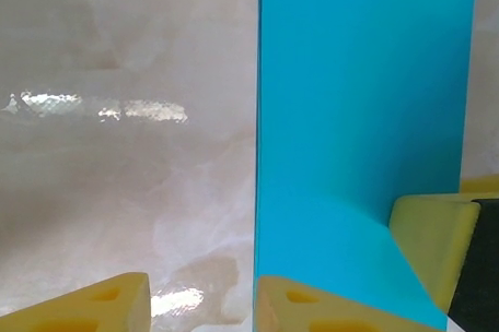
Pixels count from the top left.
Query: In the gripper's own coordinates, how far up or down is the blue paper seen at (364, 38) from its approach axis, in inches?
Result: up by 1.4
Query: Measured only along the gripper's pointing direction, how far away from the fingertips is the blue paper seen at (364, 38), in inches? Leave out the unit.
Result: 3.4
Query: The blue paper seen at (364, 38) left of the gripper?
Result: no
